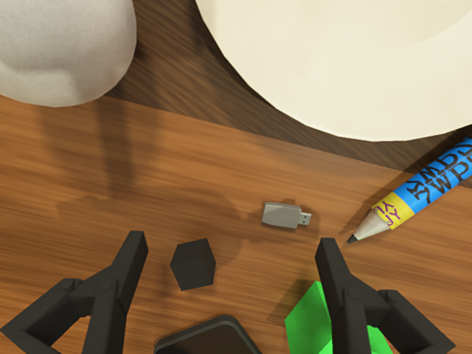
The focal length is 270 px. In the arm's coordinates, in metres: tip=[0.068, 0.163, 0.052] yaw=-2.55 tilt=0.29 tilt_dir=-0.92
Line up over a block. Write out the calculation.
Block: at (193, 265)
Spot straight below the gripper: (234, 209)
Error right in the picture ≈ -0.022 m
Error up in the picture ≈ -0.026 m
Picture right, in the arm's axes = (cos(yaw), sin(yaw)) = (cos(-2.55), sin(-2.55)) = (-0.830, -0.558)
Picture up, in the arm's axes = (-sin(yaw), cos(yaw)) = (0.558, -0.830)
Move = error right · picture right + error up · picture up = -0.022 · (-0.830, -0.558) + (-0.026) · (0.558, -0.830) = (0.004, 0.034) m
New position = tip + move = (0.068, 0.163) + (0.004, 0.034) = (0.072, 0.197) m
Length of the move = √(0.004² + 0.034²) = 0.034 m
Lined up before the move (within 0.02 m)? 0.034 ≥ 0.02, so no
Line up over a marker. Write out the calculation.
Marker: at (418, 191)
Spot straight below the gripper: (234, 209)
Error right in the picture ≈ 0.098 m
Error up in the picture ≈ 0.024 m
Picture right, in the arm's axes = (cos(yaw), sin(yaw)) = (cos(-2.55), sin(-2.55)) = (-0.830, -0.558)
Picture up, in the arm's axes = (-sin(yaw), cos(yaw)) = (0.558, -0.830)
Move = error right · picture right + error up · picture up = 0.098 · (-0.830, -0.558) + 0.024 · (0.558, -0.830) = (-0.068, -0.075) m
New position = tip + move = (0.068, 0.163) + (-0.068, -0.075) = (0.000, 0.088) m
Length of the move = √((-0.068)² + (-0.075)²) = 0.101 m
Lined up before the move (within 0.02 m)? 0.101 ≥ 0.02, so no
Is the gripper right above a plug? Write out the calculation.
Plug: at (284, 214)
Spot straight below the gripper: (234, 209)
Error right in the picture ≈ 0.030 m
Error up in the picture ≈ 0.002 m
Picture right, in the arm's axes = (cos(yaw), sin(yaw)) = (cos(-2.55), sin(-2.55)) = (-0.830, -0.558)
Picture up, in the arm's axes = (-sin(yaw), cos(yaw)) = (0.558, -0.830)
Move = error right · picture right + error up · picture up = 0.030 · (-0.830, -0.558) + 0.002 · (0.558, -0.830) = (-0.024, -0.018) m
New position = tip + move = (0.068, 0.163) + (-0.024, -0.018) = (0.044, 0.145) m
Length of the move = √((-0.024)² + (-0.018)²) = 0.030 m
Lined up (within 0.02 m)? 0.030 ≥ 0.02, so no
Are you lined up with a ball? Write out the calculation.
Ball: at (64, 49)
Spot straight below the gripper: (234, 209)
Error right in the picture ≈ -0.054 m
Error up in the picture ≈ 0.085 m
Picture right, in the arm's axes = (cos(yaw), sin(yaw)) = (cos(-2.55), sin(-2.55)) = (-0.830, -0.558)
Picture up, in the arm's axes = (-sin(yaw), cos(yaw)) = (0.558, -0.830)
Move = error right · picture right + error up · picture up = -0.054 · (-0.830, -0.558) + 0.085 · (0.558, -0.830) = (0.092, -0.040) m
New position = tip + move = (0.068, 0.163) + (0.092, -0.040) = (0.160, 0.123) m
Length of the move = √(0.092² + (-0.040)²) = 0.100 m
Lined up (within 0.02 m)? 0.100 ≥ 0.02, so no
